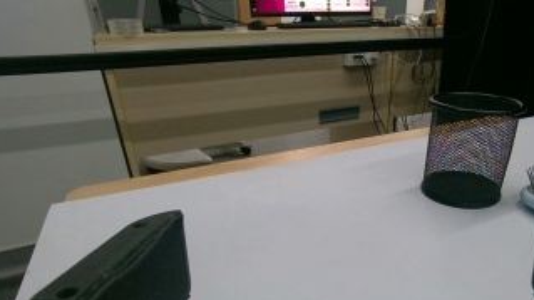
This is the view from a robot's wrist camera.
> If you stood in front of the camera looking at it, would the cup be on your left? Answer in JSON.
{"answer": "yes"}
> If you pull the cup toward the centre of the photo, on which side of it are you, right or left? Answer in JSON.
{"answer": "left"}
